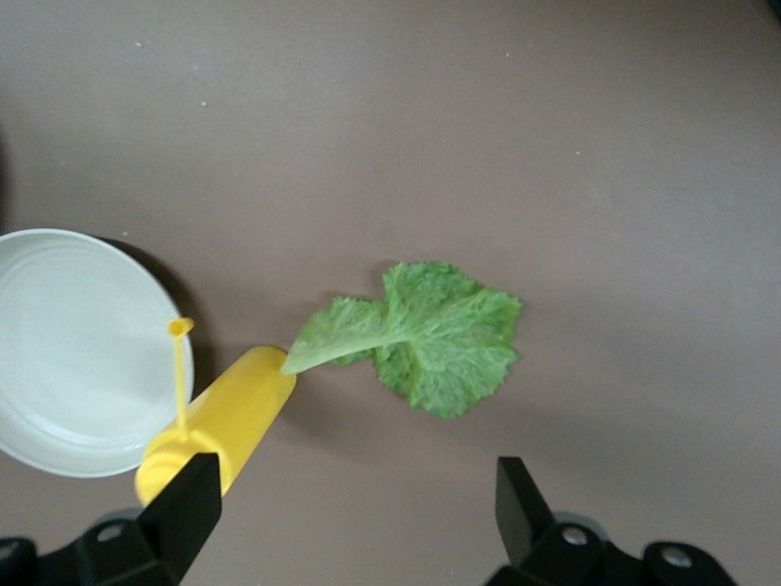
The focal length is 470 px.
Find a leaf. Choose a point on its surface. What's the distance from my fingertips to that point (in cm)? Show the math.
Where the fingertips would meet: at (362, 467), depth: about 16.4 cm
Leaf: at (421, 335), depth: about 34.2 cm
Forward = object depth - fingertip depth = 34.2 - 16.4 = 17.8 cm
Right of the fingertips: about 3.1 cm
Down from the fingertips: about -3.1 cm
Total distance = sqrt(forward^2 + right^2 + down^2) = sqrt(17.8^2 + 3.1^2 + (-3.1)^2) = 18.3 cm
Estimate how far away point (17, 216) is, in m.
0.361
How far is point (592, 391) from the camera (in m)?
0.369
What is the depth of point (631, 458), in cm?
38.0
